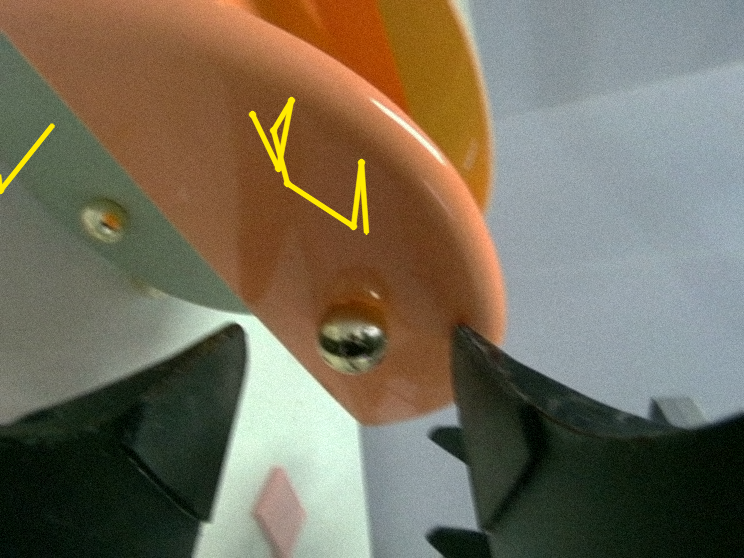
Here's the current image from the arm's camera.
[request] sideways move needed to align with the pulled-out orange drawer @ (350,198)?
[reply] 2 mm right, roughly.
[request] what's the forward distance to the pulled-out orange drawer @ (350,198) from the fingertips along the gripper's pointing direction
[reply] I'd say 6 mm.
